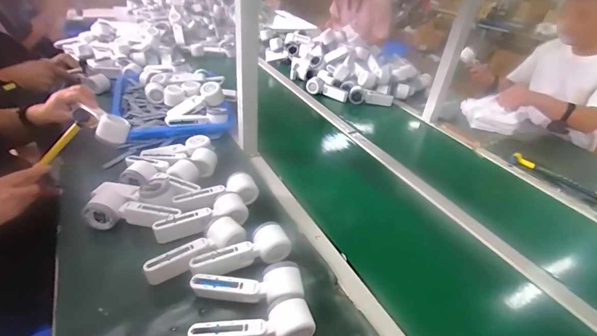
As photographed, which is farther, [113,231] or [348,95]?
[348,95]

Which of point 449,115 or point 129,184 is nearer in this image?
point 129,184

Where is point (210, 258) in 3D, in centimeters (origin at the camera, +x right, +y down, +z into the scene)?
(-14.5, 15.0, 54.6)

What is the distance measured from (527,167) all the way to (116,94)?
4.172 feet

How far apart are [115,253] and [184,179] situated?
0.20m

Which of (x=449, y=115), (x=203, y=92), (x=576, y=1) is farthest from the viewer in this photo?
(x=449, y=115)

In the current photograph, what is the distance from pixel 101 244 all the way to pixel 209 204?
19.5cm

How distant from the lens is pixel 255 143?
884mm

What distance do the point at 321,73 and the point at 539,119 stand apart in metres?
0.97

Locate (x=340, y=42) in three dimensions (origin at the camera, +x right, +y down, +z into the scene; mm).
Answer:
(182, -533, 1425)

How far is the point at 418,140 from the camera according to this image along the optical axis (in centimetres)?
126.9

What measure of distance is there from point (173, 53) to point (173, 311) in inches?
44.83

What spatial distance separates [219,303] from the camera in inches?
20.59

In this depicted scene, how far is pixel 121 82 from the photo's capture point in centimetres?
110.4

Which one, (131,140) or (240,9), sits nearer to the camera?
(240,9)

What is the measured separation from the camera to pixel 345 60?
1.36 metres

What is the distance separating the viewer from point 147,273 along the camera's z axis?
523mm

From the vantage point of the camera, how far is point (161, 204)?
2.118 ft

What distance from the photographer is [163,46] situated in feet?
4.55

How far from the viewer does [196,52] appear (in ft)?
4.89

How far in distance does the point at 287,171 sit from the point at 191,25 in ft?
3.66

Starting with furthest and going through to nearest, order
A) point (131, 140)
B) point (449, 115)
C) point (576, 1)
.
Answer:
point (449, 115)
point (576, 1)
point (131, 140)

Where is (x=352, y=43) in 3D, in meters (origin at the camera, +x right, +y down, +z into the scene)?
(0.230, -0.519, 1.402)
